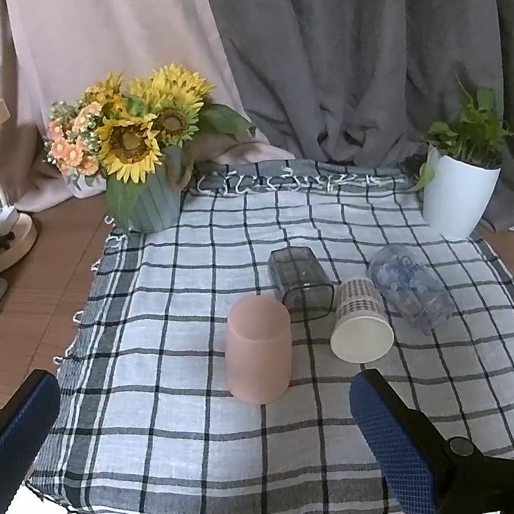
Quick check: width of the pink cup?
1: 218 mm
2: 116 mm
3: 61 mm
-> 3
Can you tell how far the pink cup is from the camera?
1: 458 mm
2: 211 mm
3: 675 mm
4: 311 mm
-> 4
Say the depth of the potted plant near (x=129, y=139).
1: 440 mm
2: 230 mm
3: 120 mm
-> 1
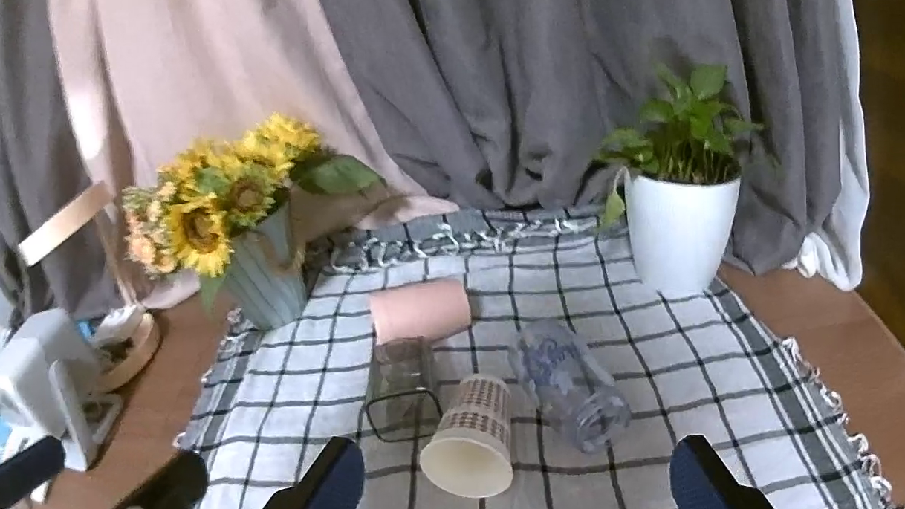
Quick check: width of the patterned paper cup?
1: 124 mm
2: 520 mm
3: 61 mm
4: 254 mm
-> 3
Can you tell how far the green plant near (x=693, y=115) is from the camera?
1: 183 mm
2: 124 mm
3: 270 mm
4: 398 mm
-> 4
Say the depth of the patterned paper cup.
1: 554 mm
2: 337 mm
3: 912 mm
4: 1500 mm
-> 2
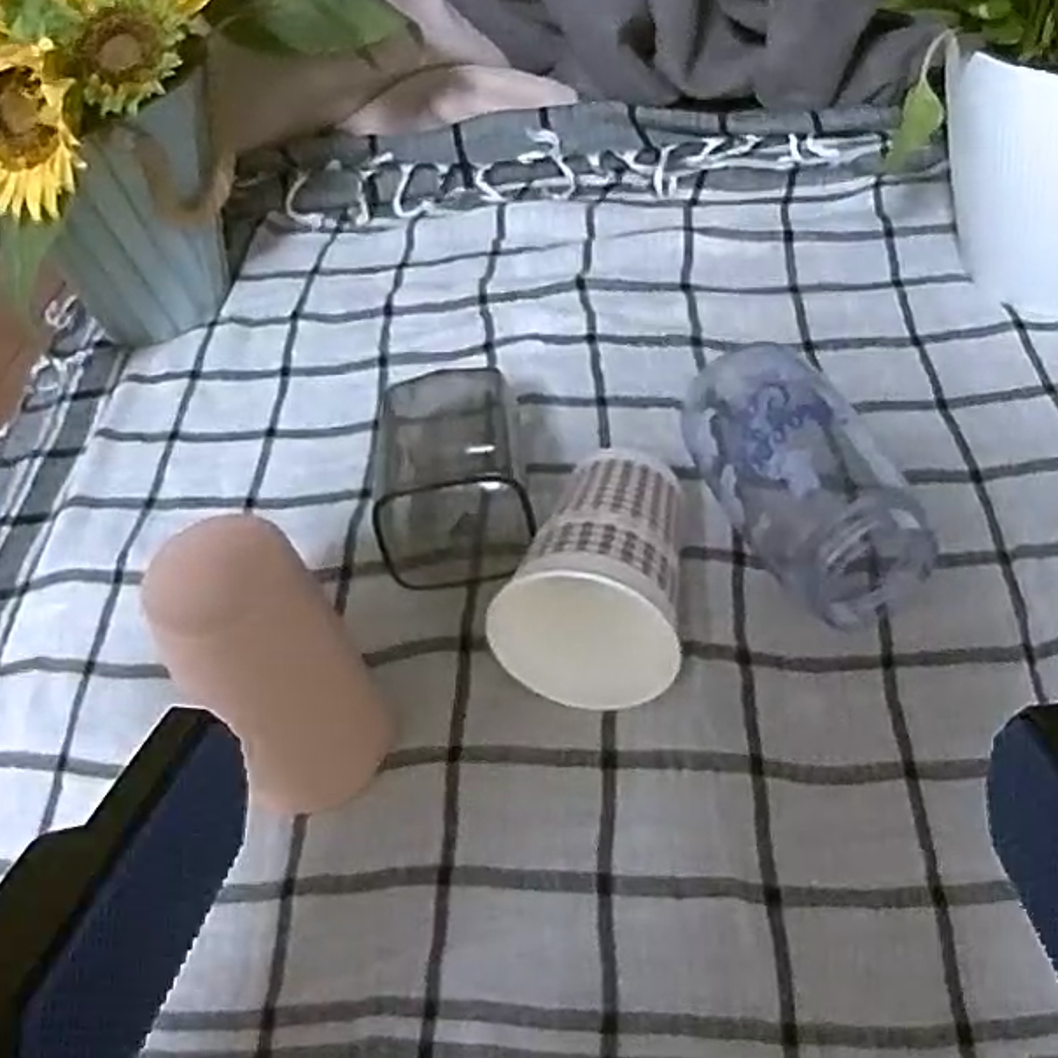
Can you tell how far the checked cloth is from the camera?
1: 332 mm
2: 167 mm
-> 1
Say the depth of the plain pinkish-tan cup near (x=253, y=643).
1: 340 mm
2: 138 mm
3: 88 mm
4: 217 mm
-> 1
